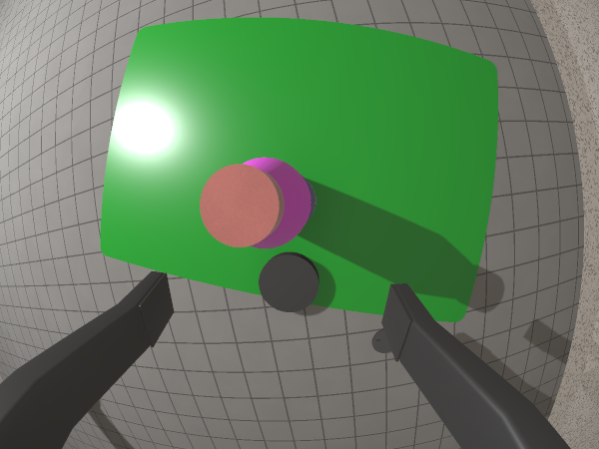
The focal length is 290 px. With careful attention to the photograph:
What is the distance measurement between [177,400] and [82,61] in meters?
0.441

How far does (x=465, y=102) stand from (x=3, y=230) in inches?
25.68

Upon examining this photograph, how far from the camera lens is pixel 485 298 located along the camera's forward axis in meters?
0.235

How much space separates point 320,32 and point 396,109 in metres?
0.101

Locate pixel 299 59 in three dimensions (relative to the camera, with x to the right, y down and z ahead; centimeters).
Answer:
(0.0, -14.9, 23.0)

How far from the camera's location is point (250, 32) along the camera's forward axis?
23.1 centimetres

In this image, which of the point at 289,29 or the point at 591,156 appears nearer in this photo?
the point at 289,29

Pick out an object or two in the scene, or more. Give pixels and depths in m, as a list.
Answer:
- bottle [257,204]: 0.100 m
- cap [289,281]: 0.235 m
- key [380,342]: 0.245 m

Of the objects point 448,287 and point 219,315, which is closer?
point 448,287

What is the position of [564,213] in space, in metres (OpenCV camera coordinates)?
(0.289, -0.013, 0.218)

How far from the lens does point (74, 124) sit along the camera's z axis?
0.257 m

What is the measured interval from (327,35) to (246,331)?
0.291 meters

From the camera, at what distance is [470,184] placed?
22.7 centimetres

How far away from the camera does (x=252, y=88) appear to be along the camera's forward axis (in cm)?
23.6

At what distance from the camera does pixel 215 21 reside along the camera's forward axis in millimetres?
232

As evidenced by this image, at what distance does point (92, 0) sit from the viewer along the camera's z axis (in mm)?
240

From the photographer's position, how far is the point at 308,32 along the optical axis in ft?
0.743
